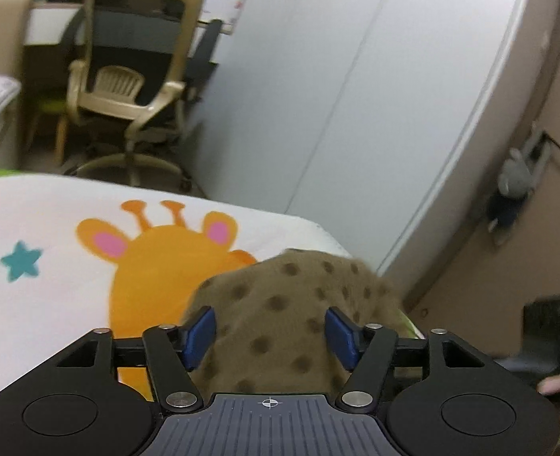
So is the surface at (161, 340) further from the camera than 0.1 m, would you say? Write 1 for yes and 0 for no.
Answer: 0
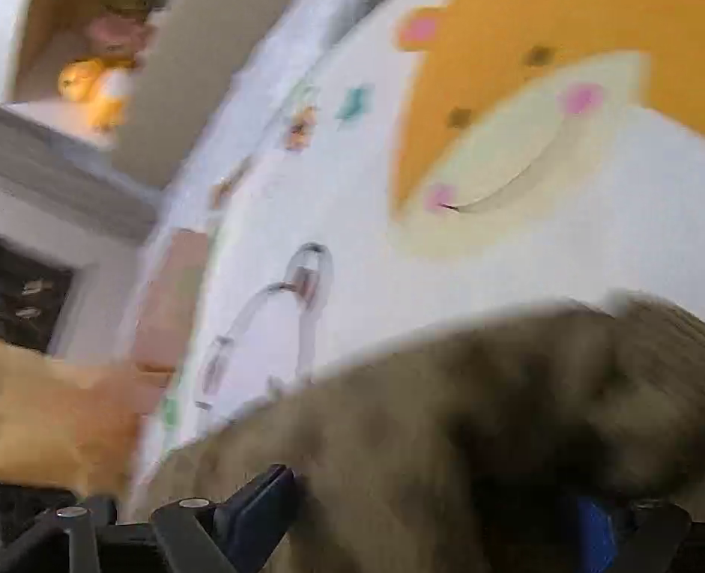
So is the surface at (221, 357) further from the camera than 0.8 m, would you say? Write 1 for yes and 0 for no.
Answer: 0
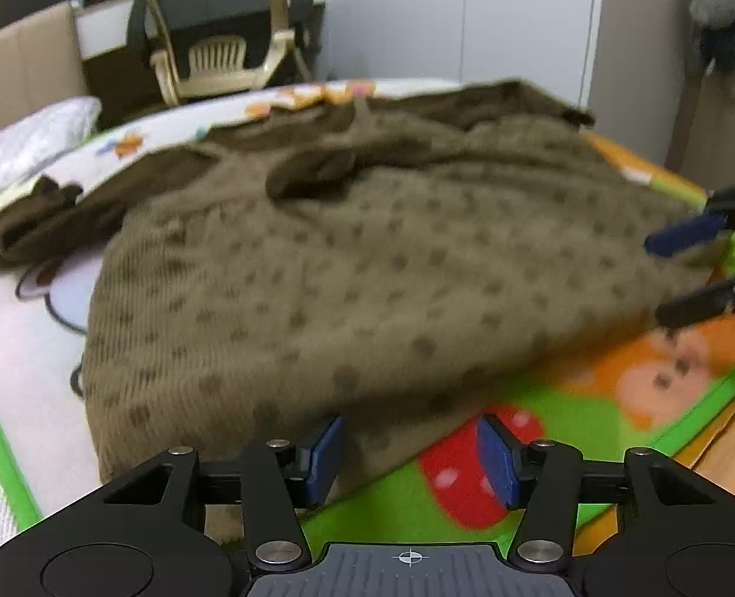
So is the surface at (470, 347) further from the camera than 0.088 m, would you say? Write 1 for yes and 0 for no.
Answer: 1
